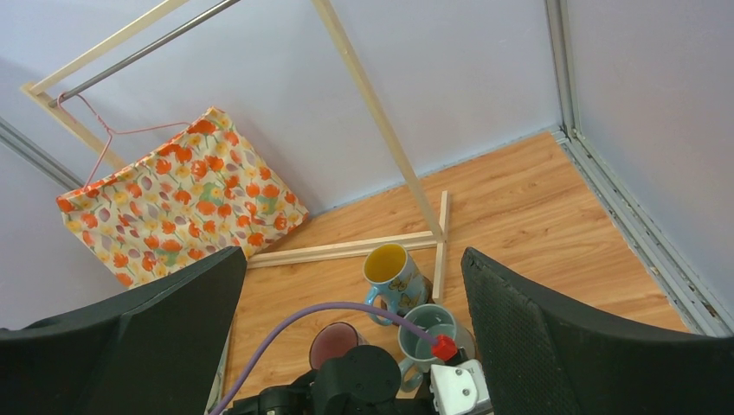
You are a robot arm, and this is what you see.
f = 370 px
(1) depth from camera for the surface at column 157, row 56
In centimetres, please.
Solution: It's roughly 77.3 cm from the lens.
(2) Of the surface at column 216, row 86 and the surface at column 101, row 275, which lies nearer to the camera?
Solution: The surface at column 216, row 86 is the nearer one.
(3) The surface at column 348, row 200 is further than the surface at column 433, row 18 by how much, in centimetres?
Solution: About 30.3 cm further away.
(4) What depth does the camera see the surface at column 112, row 179 at, in centimetres?
Solution: It's about 75.4 cm away.
(5) How much is the distance from the surface at column 157, row 56 to the surface at column 302, row 69, in centimetres?
Solution: Roughly 30.4 cm.
